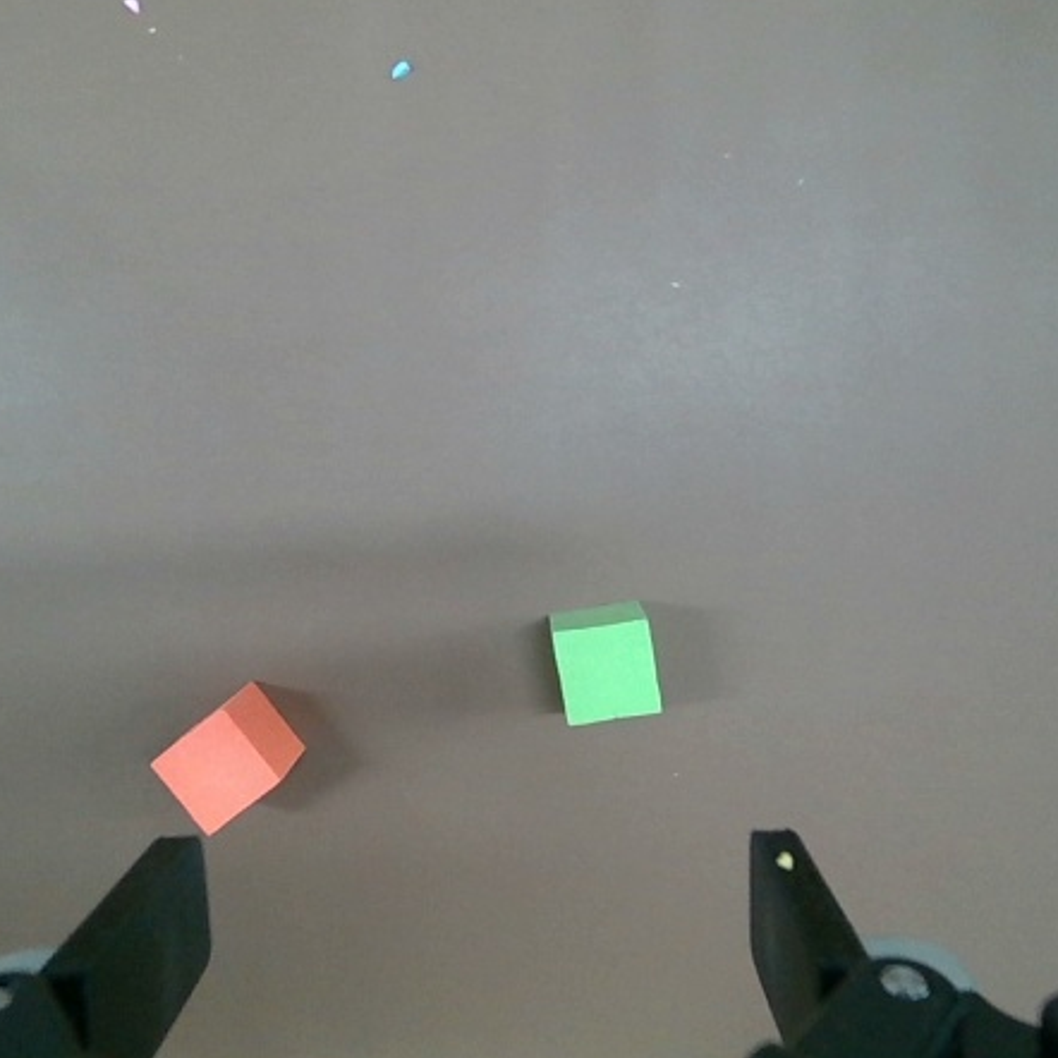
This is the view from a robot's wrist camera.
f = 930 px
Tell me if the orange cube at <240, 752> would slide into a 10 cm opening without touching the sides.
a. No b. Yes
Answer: b.
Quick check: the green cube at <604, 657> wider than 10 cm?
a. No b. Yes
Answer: a.
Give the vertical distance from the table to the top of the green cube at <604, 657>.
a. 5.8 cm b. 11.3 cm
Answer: a.
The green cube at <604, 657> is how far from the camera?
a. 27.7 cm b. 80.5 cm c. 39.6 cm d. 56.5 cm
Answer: d.
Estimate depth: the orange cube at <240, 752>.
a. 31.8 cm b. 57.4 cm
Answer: b.
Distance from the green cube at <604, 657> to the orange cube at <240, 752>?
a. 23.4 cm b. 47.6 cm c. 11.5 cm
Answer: a.
